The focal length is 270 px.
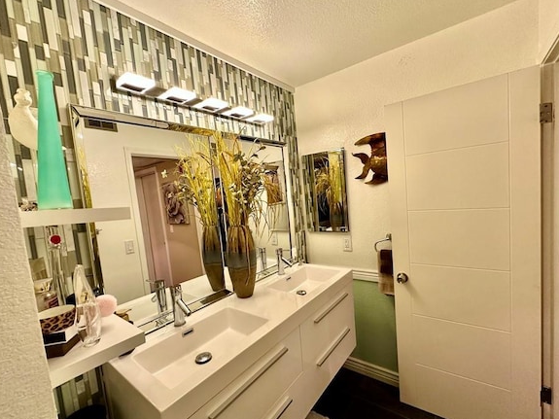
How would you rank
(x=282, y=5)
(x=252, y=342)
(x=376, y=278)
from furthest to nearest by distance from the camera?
1. (x=376, y=278)
2. (x=282, y=5)
3. (x=252, y=342)

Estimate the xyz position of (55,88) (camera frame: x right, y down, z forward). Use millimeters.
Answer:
(-860, -462, 1056)

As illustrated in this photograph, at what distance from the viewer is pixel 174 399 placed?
0.78 meters

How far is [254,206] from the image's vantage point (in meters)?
1.66

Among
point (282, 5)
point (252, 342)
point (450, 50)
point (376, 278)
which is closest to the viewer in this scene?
point (252, 342)

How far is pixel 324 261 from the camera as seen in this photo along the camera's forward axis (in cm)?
225

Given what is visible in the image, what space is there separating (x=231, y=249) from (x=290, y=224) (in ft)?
2.60

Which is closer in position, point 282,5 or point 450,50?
point 282,5

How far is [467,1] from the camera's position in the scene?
4.53 feet

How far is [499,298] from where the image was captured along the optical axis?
56.3 inches

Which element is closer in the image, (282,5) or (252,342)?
(252,342)

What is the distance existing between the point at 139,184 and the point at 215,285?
0.69 metres

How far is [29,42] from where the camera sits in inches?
39.7

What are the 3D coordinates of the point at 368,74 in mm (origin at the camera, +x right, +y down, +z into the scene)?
(625, -939, 1886)

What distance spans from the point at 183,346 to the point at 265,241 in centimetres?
93

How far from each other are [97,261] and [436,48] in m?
2.14

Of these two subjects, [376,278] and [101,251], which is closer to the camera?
[101,251]

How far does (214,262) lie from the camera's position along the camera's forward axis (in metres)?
1.56

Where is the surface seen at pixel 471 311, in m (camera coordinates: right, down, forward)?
(1.10, 0.59, 1.50)

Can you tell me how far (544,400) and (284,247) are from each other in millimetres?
1701

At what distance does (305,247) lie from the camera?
233 centimetres

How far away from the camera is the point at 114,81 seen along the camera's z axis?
124 centimetres

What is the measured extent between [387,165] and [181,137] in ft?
4.15
